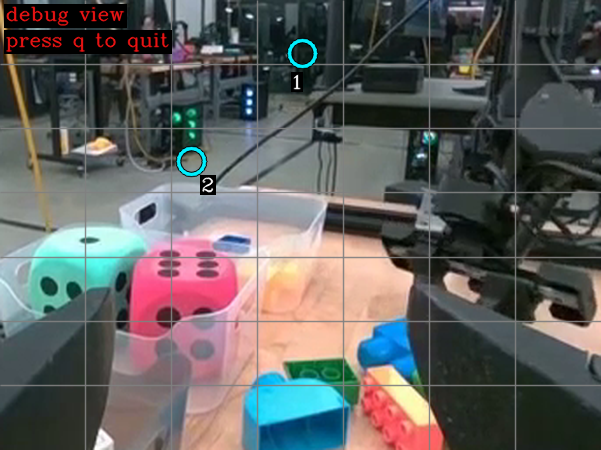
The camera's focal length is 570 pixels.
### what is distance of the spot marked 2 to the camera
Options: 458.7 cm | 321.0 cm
458.7 cm

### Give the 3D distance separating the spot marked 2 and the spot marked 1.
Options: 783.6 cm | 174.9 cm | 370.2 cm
174.9 cm

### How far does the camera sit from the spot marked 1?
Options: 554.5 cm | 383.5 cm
554.5 cm

